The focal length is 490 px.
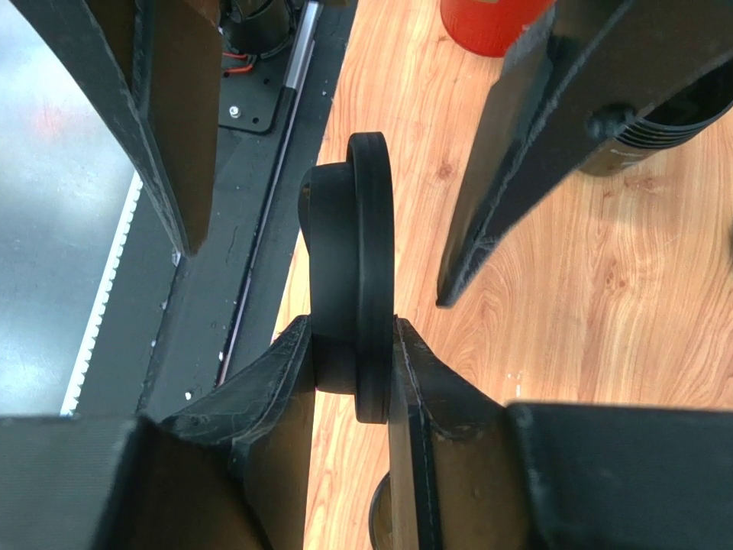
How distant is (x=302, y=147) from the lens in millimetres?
462

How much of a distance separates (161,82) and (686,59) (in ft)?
0.328

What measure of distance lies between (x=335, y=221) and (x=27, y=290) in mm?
442

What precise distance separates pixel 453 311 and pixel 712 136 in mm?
274

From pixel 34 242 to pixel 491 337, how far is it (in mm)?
428

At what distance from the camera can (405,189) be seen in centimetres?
44.5

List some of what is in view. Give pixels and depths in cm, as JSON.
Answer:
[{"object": "black lid", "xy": [358, 229], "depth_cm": 12.4}]

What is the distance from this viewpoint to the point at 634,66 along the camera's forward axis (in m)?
0.077

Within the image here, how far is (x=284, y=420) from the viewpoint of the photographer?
74 mm

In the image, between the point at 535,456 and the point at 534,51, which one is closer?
the point at 535,456

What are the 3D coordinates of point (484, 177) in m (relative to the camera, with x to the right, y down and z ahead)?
(0.028, -0.023, 0.118)

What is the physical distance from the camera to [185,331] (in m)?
0.431

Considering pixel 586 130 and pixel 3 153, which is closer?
pixel 586 130

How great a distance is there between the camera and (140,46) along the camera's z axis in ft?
0.326

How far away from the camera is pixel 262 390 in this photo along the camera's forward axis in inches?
3.53

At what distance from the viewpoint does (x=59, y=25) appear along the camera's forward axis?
3.48 inches

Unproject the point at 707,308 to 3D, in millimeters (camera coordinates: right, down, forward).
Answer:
(281, 27, 414)

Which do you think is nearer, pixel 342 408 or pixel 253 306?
pixel 342 408
